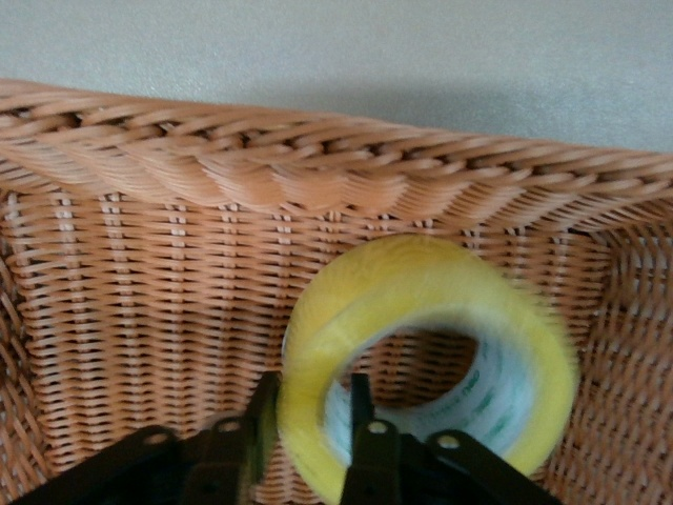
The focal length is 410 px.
**Question:** How far does the camera sit from the spot at (359, 264)?
**Answer:** ~16.1 centimetres

**Question:** Between the spot at (315, 207) and the spot at (359, 264), how far is it?
**Answer:** ~3.3 centimetres

**Question:** Depth of the spot at (526, 310) from the viewer?
**Answer:** ~14.7 centimetres

**Question:** How far away from the viewer does the spot at (487, 404) sit?
**Answer:** ~18.3 centimetres

**Question:** The spot at (557, 23) — depth?
**Answer:** ~16.9 centimetres

**Question:** Range to the spot at (358, 99)?
**Answer:** ~17.3 centimetres

